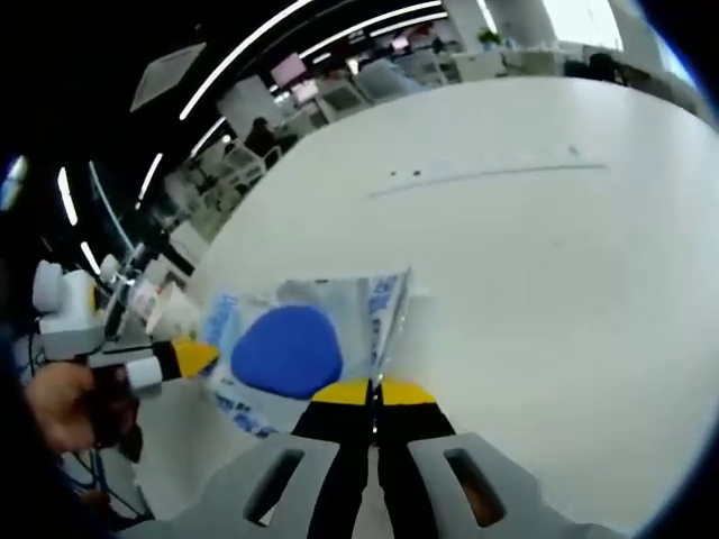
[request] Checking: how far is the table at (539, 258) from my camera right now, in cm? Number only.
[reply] 13.3
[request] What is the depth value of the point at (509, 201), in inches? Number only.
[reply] 6.9
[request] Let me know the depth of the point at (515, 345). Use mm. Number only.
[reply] 111
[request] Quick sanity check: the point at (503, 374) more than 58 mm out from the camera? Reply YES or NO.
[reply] YES
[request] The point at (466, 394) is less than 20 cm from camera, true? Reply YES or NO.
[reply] YES
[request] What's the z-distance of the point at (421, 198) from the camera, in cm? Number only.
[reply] 22.7
